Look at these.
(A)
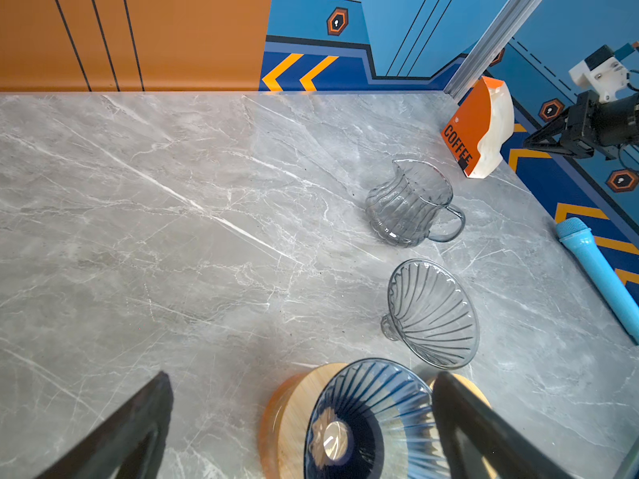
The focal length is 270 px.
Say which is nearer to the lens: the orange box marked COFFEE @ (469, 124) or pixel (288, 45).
Pixel (288, 45), by the look of it.
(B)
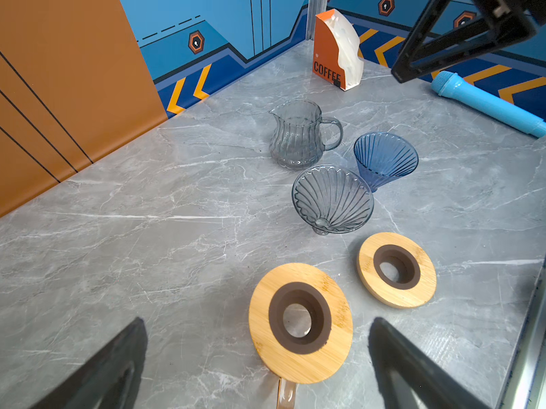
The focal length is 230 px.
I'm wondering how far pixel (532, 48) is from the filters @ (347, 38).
Approximately 15in.
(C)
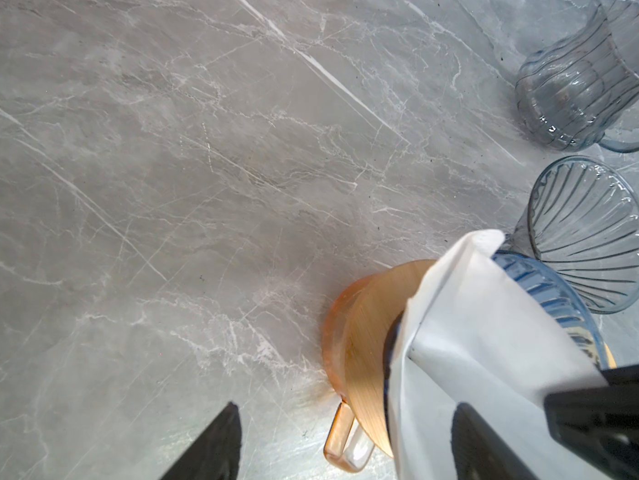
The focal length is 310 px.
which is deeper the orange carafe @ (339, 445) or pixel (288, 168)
Pixel (288, 168) is further.
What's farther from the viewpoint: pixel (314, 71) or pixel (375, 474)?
Pixel (314, 71), I'd say.
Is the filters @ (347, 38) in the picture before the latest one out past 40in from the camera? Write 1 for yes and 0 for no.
0
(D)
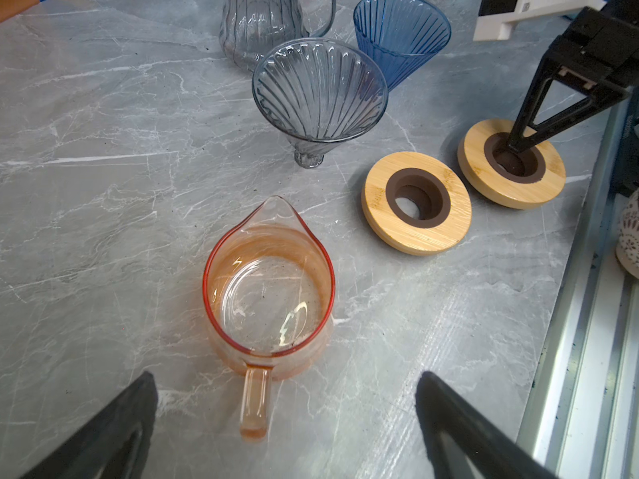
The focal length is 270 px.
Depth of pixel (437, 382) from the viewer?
I'd say 4in.
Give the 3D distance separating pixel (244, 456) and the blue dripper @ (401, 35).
About 16in apart.
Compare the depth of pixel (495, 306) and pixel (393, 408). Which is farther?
Pixel (495, 306) is more distant.
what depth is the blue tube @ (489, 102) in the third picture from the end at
Around 21in.
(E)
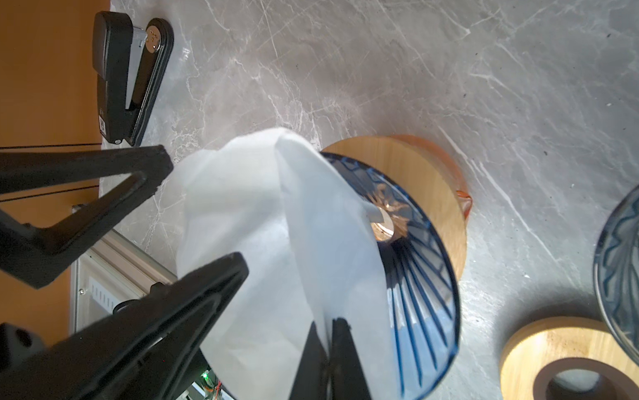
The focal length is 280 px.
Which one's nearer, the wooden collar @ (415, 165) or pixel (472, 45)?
Closer: the wooden collar @ (415, 165)
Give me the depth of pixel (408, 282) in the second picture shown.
It's about 13in away.
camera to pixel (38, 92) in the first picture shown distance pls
I'd estimate 13in.
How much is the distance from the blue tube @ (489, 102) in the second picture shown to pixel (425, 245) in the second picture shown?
approx 15in
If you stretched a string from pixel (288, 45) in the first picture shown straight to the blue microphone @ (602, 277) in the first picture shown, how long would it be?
28in
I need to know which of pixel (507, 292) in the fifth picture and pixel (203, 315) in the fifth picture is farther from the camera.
Pixel (507, 292) in the fifth picture is the farther one.
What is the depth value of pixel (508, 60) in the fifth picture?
The depth is 7in.
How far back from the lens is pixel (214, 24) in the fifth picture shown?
Estimated at 11in.
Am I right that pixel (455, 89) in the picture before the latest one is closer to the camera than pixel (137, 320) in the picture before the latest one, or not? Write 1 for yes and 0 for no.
0
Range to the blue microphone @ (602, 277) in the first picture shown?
The blue microphone @ (602, 277) in the first picture shown sits about 21in away.
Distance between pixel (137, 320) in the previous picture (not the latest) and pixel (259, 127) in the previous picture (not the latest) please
approx 9in
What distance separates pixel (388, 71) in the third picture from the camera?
About 12in.
